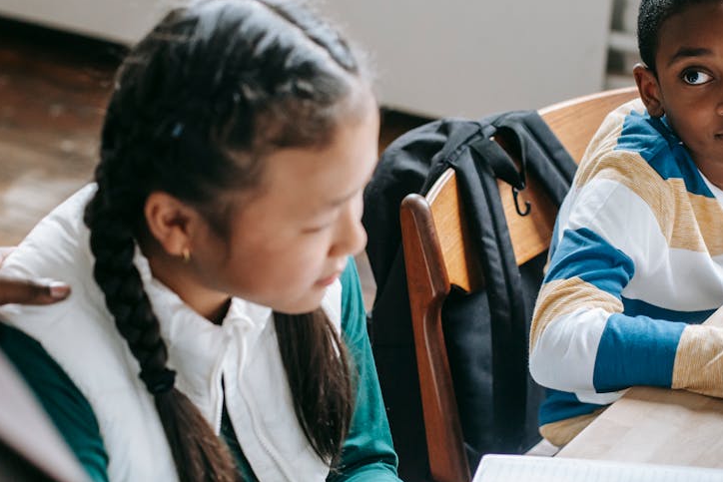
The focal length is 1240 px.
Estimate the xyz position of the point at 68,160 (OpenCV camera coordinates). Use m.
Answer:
(-0.82, -0.23, 3.53)

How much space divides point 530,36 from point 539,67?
0.08 metres

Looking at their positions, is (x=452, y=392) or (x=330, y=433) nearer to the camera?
(x=330, y=433)

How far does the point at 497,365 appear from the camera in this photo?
1592mm

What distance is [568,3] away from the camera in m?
3.13

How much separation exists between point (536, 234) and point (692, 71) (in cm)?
33

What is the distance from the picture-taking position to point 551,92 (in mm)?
3251

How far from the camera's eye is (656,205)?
4.54 ft

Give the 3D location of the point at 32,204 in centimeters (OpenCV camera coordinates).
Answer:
(-86, -10, 328)

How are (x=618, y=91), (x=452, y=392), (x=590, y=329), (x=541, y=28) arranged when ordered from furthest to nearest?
(x=541, y=28), (x=618, y=91), (x=452, y=392), (x=590, y=329)

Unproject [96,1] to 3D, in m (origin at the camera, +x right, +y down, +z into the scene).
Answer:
(-0.87, -0.79, 4.13)

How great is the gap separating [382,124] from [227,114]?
2689 millimetres

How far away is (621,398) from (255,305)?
1.16 feet

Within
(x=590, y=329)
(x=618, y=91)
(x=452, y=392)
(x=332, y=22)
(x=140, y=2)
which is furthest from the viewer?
(x=140, y=2)

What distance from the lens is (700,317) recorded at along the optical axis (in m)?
1.50

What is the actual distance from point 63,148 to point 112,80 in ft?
8.72

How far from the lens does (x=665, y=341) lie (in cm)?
116

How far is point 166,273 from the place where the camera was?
3.41ft

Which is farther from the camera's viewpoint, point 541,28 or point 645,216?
point 541,28

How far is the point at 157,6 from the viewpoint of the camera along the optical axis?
1072mm

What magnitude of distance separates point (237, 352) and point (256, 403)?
0.06 m

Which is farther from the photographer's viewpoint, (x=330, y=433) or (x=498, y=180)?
(x=498, y=180)

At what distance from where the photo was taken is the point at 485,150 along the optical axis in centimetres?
153
